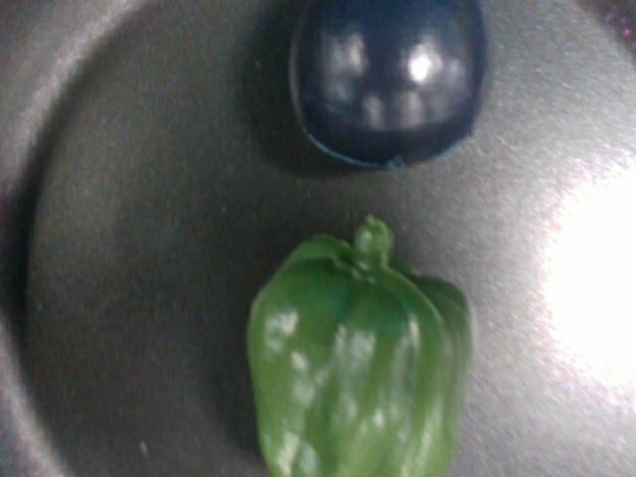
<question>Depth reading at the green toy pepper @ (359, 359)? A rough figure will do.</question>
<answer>0.11 metres</answer>
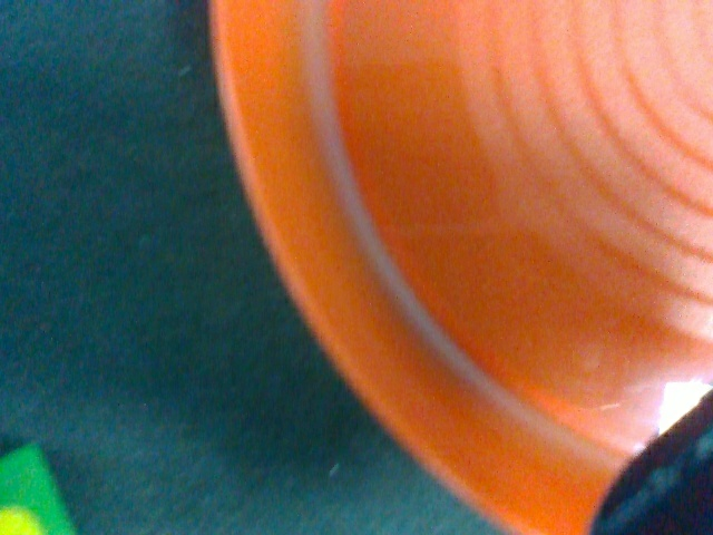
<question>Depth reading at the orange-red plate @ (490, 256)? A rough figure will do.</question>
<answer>0.11 metres</answer>
